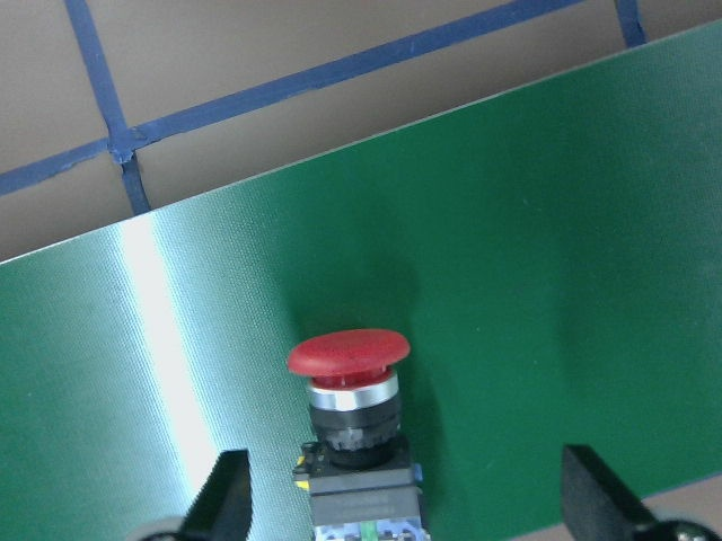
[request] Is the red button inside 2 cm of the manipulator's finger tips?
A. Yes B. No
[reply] B.
